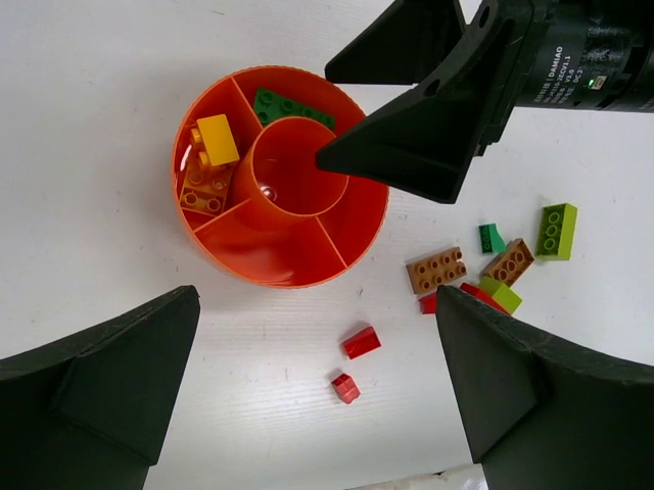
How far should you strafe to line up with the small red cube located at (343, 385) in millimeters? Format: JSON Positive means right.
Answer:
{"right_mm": 18}
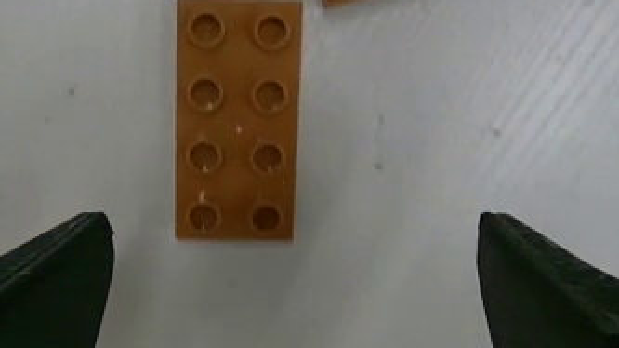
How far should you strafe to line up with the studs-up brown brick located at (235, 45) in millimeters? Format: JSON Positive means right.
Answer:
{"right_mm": -14}
